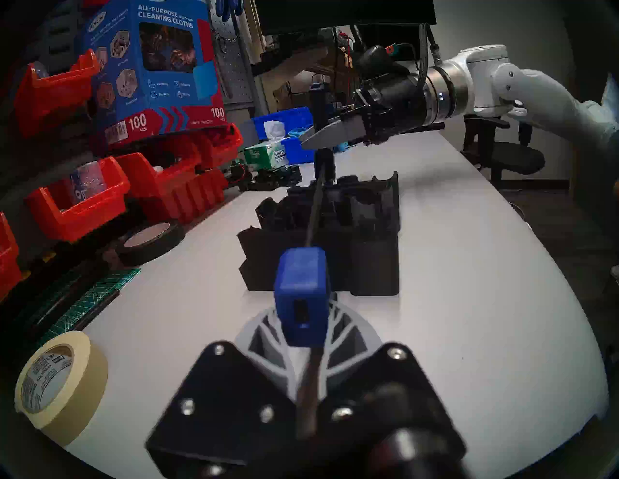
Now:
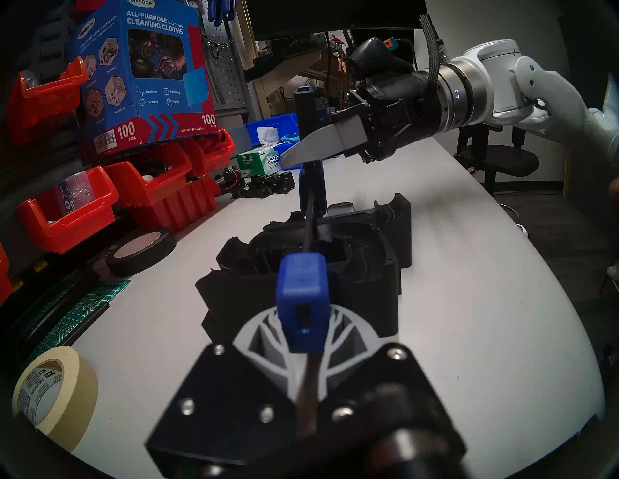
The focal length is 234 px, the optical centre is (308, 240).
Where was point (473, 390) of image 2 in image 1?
[477, 370]
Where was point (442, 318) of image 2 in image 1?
[447, 303]
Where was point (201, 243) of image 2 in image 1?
[209, 233]
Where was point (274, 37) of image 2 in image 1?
[280, 32]
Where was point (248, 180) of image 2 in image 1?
[255, 173]
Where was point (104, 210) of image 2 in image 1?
[116, 199]
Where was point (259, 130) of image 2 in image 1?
[266, 124]
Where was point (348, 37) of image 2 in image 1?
[355, 32]
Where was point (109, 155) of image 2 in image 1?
[120, 146]
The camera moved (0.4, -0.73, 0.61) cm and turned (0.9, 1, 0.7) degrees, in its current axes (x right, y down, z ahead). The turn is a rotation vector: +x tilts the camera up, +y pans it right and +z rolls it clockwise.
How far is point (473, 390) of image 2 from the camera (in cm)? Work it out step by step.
Match in image 1: (477, 370)
Lens distortion: too large to triangulate
Depth by eye ~ 10.5 cm
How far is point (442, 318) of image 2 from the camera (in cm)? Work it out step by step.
Match in image 1: (447, 303)
Lens distortion: too large to triangulate
Depth by eye ~ 15.1 cm
